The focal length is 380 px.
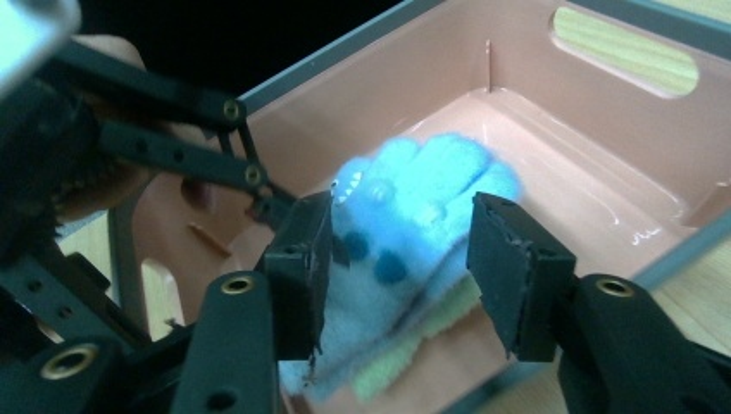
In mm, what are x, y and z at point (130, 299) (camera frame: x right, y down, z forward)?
(-101, 39, 161)

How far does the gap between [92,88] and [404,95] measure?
0.190 metres

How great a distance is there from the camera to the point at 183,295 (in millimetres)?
200

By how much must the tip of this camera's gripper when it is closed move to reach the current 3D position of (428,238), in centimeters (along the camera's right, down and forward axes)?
(1.6, 0.4, 3.6)

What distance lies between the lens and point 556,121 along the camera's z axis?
0.811 feet

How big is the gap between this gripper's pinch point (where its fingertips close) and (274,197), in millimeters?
39

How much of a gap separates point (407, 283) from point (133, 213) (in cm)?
15.2

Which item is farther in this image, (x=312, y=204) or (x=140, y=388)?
(x=312, y=204)

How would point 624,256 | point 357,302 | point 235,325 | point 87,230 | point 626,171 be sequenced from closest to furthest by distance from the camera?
1. point 235,325
2. point 357,302
3. point 624,256
4. point 626,171
5. point 87,230

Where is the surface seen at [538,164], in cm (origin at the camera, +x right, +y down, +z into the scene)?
(11.0, -2.7, 23.5)

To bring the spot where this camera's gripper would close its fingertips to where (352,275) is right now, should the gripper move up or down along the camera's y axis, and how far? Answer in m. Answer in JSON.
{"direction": "down", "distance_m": 0.018}

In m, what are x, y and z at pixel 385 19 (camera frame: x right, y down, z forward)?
(0.013, -0.115, 0.227)

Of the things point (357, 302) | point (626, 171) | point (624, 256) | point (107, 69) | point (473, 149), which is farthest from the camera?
point (626, 171)

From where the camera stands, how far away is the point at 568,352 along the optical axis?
6.9 cm

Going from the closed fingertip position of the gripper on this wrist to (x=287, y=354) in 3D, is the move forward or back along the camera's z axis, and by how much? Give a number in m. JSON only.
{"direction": "back", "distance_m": 0.034}

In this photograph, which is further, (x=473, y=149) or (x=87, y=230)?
(x=87, y=230)

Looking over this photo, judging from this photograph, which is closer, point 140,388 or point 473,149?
point 140,388

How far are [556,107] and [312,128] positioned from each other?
160mm

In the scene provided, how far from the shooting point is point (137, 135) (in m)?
0.104

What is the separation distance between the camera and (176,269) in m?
0.207

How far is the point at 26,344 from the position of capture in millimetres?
102

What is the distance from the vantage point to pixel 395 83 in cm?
25.3

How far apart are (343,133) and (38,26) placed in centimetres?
17.7

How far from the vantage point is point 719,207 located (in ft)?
0.551

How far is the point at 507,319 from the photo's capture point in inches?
3.25

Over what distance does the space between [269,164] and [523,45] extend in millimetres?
182

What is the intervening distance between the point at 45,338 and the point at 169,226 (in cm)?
12.2
